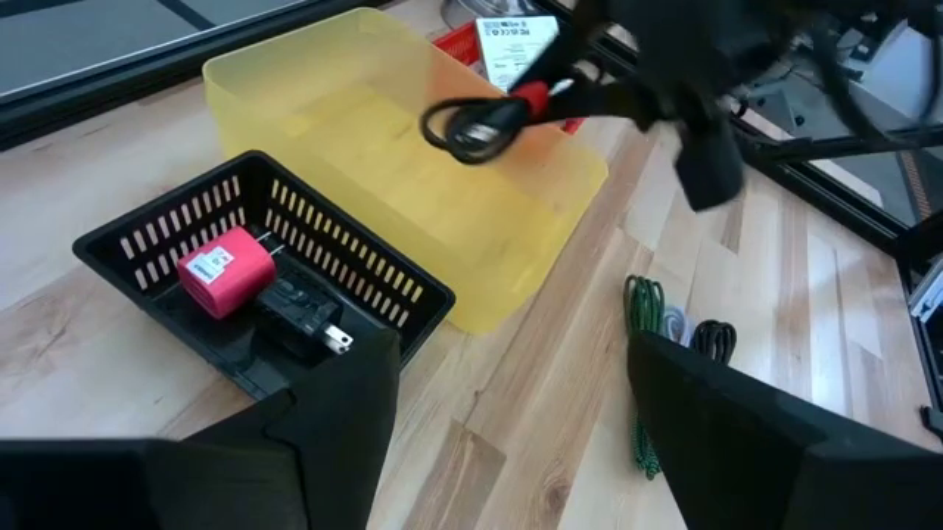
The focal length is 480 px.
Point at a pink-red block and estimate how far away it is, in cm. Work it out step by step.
Location: (226, 271)
Endpoints: (192, 296), (261, 246)
Size in the image = √((261 - 192)² + (296 - 246)²) = 85 px
Actual size ≈ 4.6 cm
Depth = focal length × actual size / size in the image = 480 × 4.6 / 85 = 26.0 cm
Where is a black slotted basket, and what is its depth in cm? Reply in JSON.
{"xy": [317, 265], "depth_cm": 31.1}
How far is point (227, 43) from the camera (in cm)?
39.2
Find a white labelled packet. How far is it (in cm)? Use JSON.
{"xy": [516, 47], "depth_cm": 46.9}
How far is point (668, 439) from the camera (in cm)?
8.9
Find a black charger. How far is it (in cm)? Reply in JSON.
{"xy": [307, 314], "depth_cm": 26.1}
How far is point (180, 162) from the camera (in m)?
0.33
